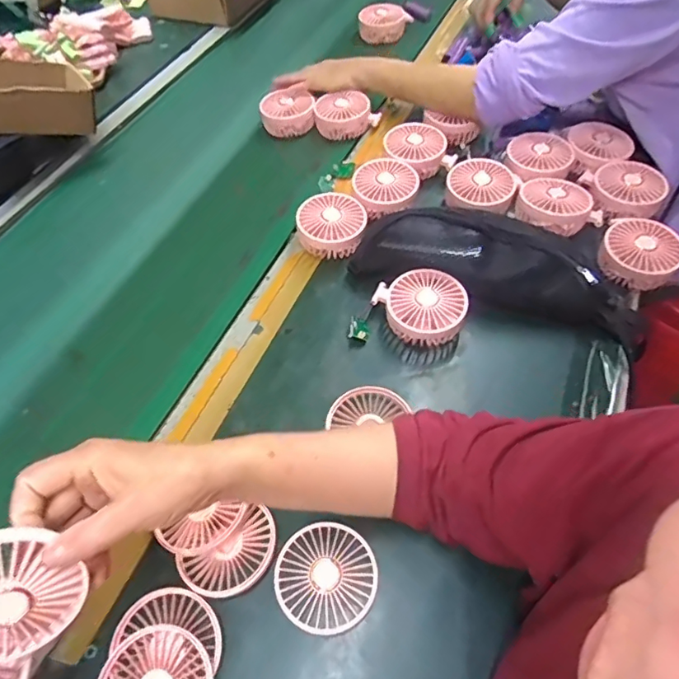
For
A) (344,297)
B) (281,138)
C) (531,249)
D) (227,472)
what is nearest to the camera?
(227,472)

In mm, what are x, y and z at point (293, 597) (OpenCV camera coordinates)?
(-39, 220, 439)

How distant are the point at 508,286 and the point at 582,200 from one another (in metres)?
0.168

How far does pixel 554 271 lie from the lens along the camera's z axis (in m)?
0.570

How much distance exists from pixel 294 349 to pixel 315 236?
147mm

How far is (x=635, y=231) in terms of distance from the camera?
608 millimetres

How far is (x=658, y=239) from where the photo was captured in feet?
1.975

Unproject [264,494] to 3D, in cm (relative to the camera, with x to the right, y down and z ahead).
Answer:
(-5.4, 11.3, 37.5)

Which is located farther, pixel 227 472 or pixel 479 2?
pixel 479 2

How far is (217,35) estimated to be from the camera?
1059mm

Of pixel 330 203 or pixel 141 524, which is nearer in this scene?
pixel 141 524

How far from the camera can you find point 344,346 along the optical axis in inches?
23.37

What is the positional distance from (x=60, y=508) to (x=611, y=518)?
1.070 feet

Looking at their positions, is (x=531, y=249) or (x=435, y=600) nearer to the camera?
(x=435, y=600)

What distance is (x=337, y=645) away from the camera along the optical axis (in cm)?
42.5

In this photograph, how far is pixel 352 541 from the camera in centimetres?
46.7

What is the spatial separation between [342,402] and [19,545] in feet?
1.008

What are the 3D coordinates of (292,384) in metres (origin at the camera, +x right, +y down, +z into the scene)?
(-0.051, 0.049, 0.558)

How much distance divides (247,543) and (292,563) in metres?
0.044

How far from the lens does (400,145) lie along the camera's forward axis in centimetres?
71.7

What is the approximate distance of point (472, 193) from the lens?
66.1 cm

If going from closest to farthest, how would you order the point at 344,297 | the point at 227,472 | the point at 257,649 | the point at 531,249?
the point at 227,472
the point at 257,649
the point at 531,249
the point at 344,297

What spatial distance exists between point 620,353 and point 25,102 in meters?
0.873
